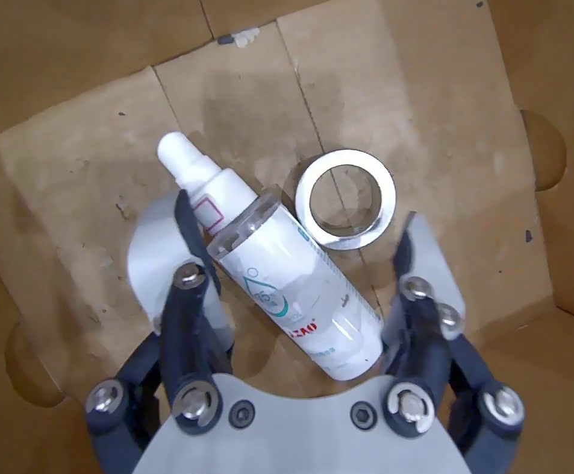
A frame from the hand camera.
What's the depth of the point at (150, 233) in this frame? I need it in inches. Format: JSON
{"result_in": 3.8}
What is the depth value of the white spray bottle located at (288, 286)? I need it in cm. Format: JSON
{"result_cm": 11.9}
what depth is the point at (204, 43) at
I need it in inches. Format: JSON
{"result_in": 5.0}
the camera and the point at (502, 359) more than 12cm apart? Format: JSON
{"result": true}
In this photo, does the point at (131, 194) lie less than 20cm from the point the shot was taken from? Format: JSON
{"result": true}
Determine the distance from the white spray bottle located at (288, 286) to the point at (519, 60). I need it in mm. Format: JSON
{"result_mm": 173}
